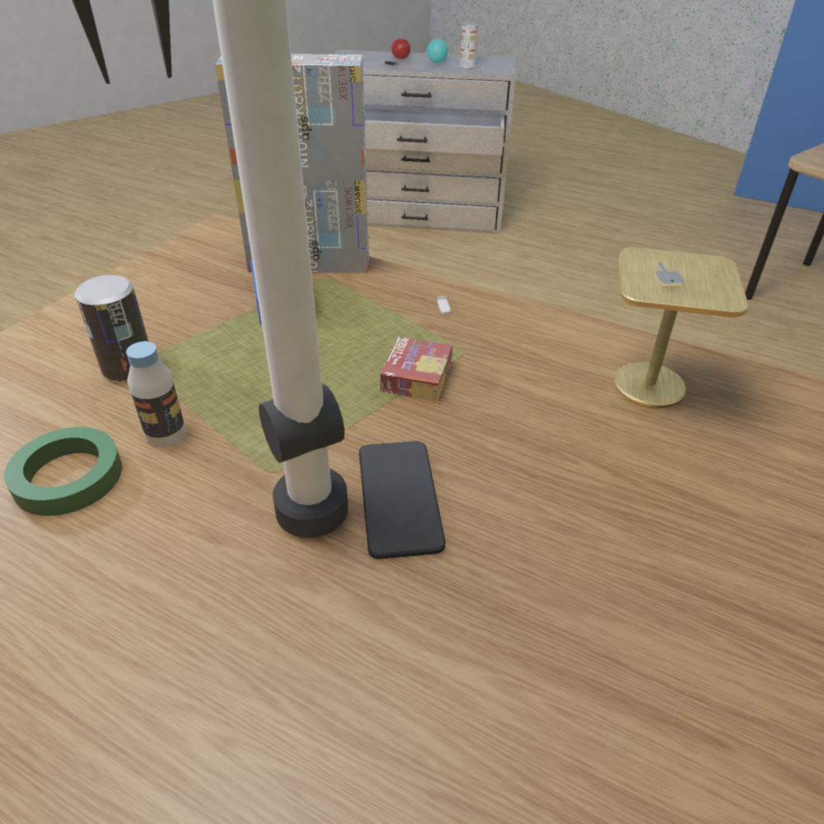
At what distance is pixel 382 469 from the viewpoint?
2.509 ft

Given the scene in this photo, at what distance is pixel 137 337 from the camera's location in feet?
2.833

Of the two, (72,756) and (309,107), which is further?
(309,107)

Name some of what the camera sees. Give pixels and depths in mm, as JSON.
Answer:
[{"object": "key", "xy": [668, 277], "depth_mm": 786}, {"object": "bottle", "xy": [154, 396], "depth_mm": 754}]

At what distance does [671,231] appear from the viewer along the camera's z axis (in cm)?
268.5

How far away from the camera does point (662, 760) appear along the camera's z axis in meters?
0.537

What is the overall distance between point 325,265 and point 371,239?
5.107 feet

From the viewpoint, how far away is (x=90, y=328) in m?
0.839

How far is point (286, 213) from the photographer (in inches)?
19.49

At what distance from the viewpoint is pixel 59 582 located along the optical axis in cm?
65.7

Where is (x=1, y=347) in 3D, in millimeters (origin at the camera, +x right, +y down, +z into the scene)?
(-559, -88, 948)

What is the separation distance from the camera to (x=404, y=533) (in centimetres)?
69.6

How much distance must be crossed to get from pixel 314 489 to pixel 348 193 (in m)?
0.532

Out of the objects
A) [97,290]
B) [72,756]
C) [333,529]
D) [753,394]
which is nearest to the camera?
[72,756]

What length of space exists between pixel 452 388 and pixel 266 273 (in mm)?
406

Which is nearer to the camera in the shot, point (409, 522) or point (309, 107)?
point (409, 522)

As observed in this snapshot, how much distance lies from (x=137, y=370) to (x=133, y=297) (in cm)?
14.7

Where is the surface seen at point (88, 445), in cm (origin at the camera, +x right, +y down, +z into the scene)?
(-36.2, 3.7, 78.0)
